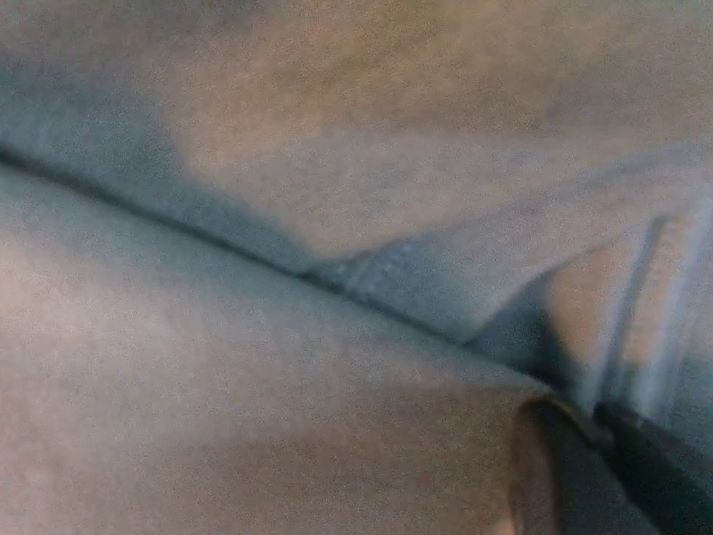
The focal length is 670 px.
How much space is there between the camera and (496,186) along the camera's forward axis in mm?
99

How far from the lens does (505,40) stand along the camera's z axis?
0.088 meters

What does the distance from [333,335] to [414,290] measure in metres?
0.014

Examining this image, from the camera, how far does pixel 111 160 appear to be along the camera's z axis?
9.6 centimetres

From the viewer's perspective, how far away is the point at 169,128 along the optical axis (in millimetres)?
95

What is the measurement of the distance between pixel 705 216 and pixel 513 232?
1.07 inches

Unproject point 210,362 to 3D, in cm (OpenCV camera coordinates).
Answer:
(-2.3, 1.5, 10.4)

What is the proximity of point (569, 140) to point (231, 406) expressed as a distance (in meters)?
0.065

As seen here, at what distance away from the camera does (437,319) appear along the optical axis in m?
0.107

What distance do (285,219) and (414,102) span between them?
0.084ft

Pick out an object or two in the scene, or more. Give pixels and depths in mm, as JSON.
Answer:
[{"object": "shirt", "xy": [209, 386], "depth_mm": 105}]

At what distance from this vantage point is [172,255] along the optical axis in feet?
0.328

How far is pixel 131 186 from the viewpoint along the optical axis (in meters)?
0.098

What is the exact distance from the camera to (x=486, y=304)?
0.349ft

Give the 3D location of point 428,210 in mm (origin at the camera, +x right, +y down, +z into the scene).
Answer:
(11, -8, 100)
